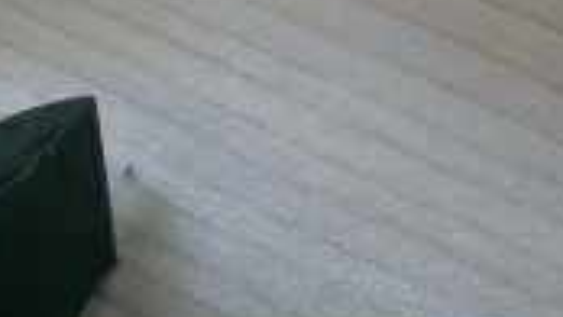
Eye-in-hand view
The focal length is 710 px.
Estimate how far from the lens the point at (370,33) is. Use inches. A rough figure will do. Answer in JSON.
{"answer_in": 4}
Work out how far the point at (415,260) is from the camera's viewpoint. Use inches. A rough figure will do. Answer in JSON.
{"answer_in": 4}
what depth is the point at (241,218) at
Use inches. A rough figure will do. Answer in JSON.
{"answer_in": 4}
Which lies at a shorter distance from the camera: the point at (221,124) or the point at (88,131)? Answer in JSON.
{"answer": "point at (88,131)"}
